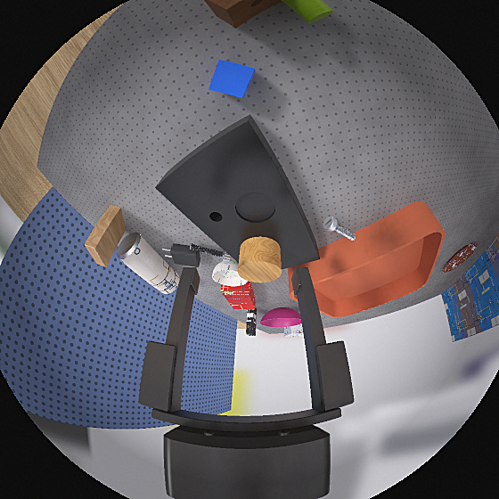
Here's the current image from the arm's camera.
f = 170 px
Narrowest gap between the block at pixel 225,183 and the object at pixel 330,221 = 16 mm
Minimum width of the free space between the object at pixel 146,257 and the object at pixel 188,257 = 10 mm
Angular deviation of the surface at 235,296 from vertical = 89 deg
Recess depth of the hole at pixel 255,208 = 3 mm
